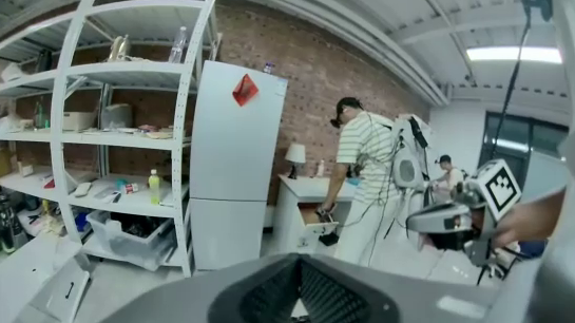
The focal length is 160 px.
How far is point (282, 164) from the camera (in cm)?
179.8
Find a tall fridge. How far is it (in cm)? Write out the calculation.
Pixel: (233, 167)
Opposite edges: (190, 163), (270, 176)
Size in the image = √((270 − 190)² + (176 − 163)²) = 81 px
True size ≈ 52.8 cm
Depth = focal length × true size ÷ size in the image = 160 × 52.8 ÷ 81 = 104.3 cm
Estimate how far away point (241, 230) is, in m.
1.129
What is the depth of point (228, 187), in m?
1.005
